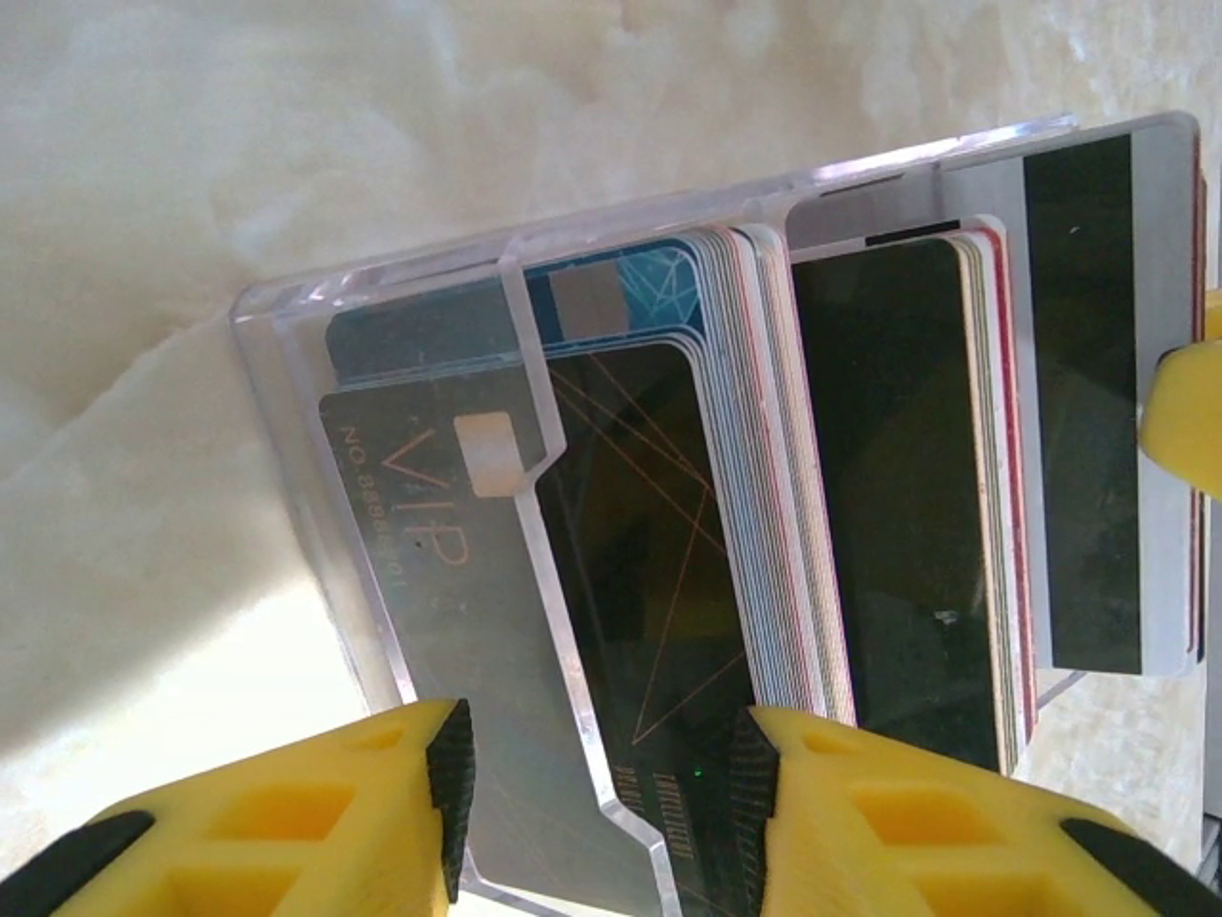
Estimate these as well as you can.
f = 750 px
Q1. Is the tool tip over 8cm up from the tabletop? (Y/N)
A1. N

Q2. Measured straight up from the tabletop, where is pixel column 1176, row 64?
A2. 0cm

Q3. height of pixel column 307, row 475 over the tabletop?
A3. 0cm

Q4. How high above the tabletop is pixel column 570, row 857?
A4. 3cm

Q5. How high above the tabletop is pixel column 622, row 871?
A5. 4cm

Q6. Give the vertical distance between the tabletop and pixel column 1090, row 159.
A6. 7cm

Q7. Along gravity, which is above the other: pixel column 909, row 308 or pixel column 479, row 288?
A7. pixel column 909, row 308

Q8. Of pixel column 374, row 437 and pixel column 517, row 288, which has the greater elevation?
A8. pixel column 517, row 288

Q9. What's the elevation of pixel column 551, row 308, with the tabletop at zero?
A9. 4cm

